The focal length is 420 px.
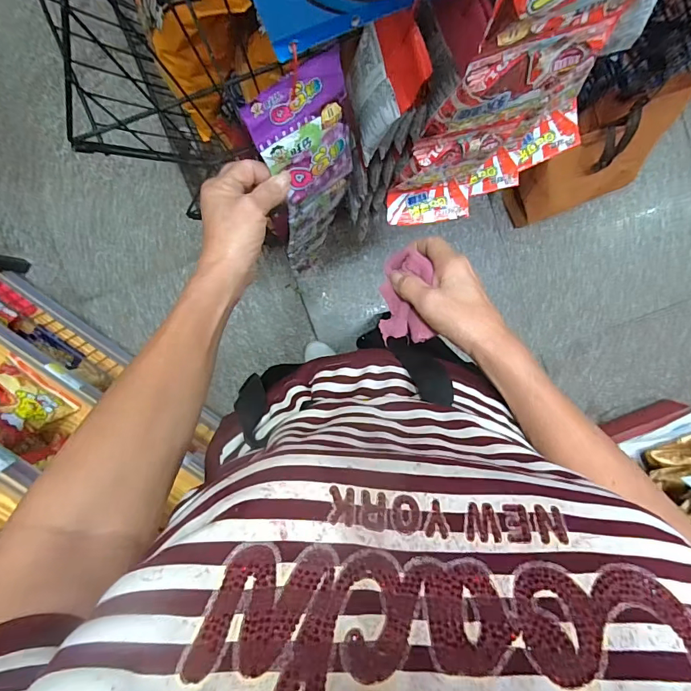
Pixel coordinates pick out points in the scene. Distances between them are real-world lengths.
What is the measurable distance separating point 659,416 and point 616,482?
109.4 cm

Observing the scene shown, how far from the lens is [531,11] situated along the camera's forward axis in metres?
0.20

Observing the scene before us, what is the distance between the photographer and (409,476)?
0.641 feet

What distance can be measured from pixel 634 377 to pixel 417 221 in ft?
3.70

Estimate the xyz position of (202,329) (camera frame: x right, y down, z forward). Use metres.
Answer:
(-0.113, -0.012, 0.336)

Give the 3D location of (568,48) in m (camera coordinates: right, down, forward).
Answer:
(0.133, -0.177, 0.253)

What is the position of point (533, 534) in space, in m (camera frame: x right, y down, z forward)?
(0.080, 0.081, 0.181)

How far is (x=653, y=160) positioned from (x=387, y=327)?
51.62 inches

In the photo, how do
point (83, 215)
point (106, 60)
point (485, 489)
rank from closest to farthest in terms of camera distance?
1. point (485, 489)
2. point (106, 60)
3. point (83, 215)

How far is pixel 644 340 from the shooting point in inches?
49.91

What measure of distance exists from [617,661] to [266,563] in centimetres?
13.0

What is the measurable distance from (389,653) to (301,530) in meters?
0.05

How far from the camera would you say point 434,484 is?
0.20m

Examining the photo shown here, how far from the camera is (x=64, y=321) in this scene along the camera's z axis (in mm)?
1122

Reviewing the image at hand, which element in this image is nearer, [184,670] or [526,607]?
[184,670]

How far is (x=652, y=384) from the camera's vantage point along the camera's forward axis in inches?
49.90

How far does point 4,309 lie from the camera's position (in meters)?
1.08

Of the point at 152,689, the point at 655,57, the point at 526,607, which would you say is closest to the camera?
the point at 152,689

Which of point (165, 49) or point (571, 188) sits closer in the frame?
point (165, 49)

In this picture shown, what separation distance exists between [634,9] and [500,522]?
0.46 m

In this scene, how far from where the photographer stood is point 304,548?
168 mm

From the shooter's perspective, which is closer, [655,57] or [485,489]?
[485,489]

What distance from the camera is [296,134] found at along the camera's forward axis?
370 millimetres
